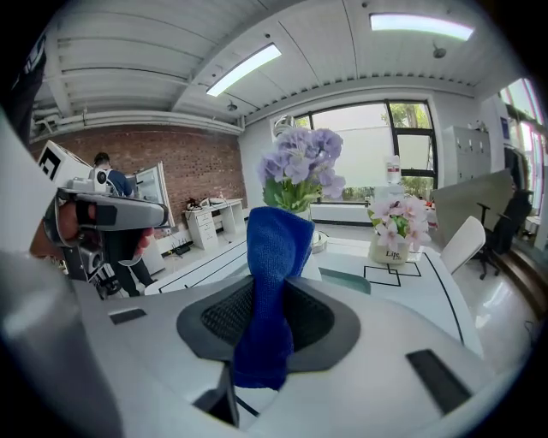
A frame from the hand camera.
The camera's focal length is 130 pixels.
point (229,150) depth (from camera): 179.8 centimetres
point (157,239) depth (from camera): 112.3 centimetres
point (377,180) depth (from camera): 127.1 centimetres
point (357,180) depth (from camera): 140.2 centimetres
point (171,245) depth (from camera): 125.7 centimetres
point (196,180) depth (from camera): 145.0 centimetres
